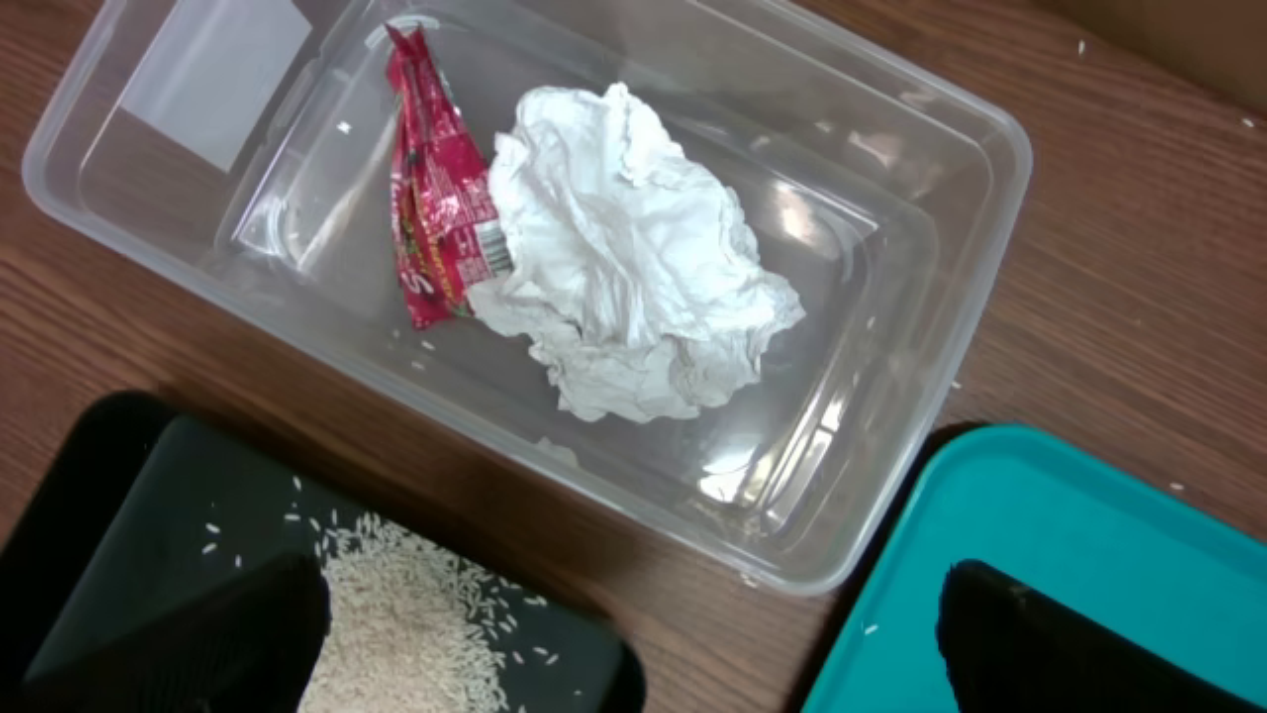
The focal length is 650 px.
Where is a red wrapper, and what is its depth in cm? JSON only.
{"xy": [446, 234], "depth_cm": 30.0}
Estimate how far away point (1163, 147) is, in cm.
33.9
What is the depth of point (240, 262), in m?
0.318
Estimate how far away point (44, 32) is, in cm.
33.6
